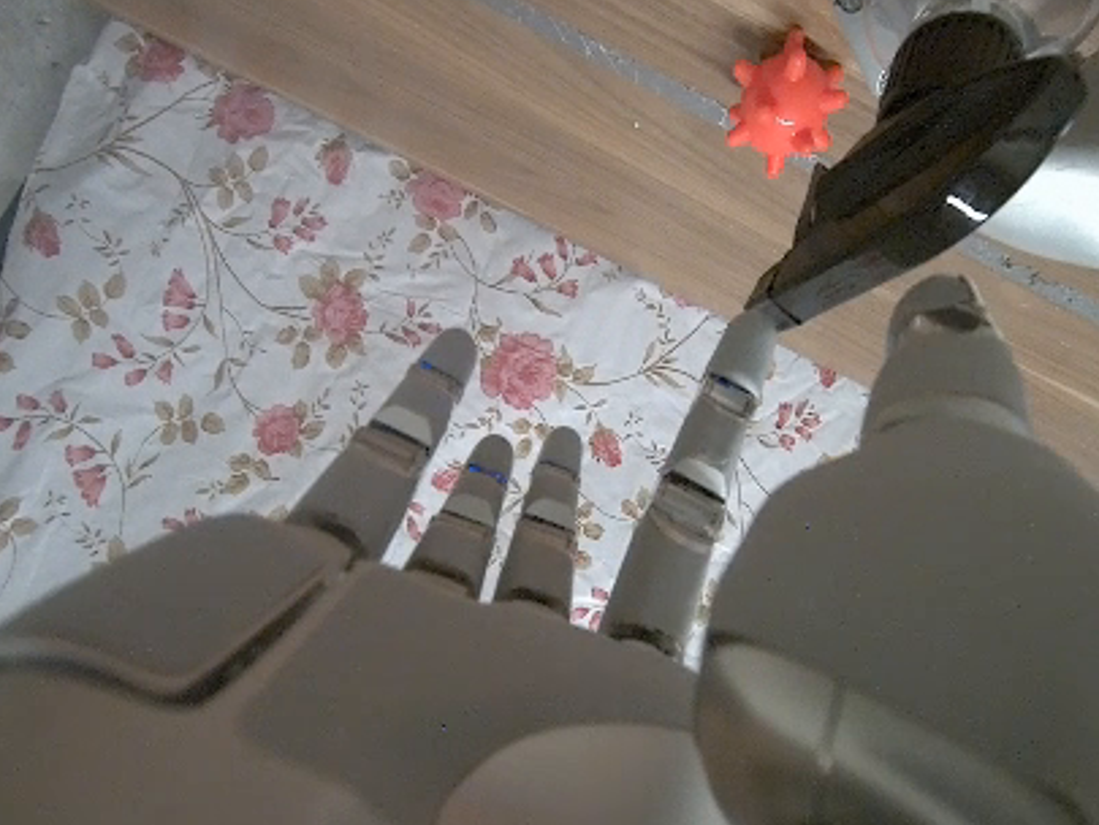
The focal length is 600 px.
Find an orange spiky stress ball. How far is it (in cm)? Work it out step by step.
Position in the image: (785, 99)
Edges: (737, 62), (827, 145)
Size in pixels = sqrt((827 - 737)**2 + (145 - 62)**2) = 122 px
True size ~ 6.6 cm
Distance = focal length * true size / size in pixels = 600 * 6.6 / 122 = 32.5 cm
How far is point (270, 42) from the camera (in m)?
0.54
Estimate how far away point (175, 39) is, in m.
0.59
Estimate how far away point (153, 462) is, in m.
0.60
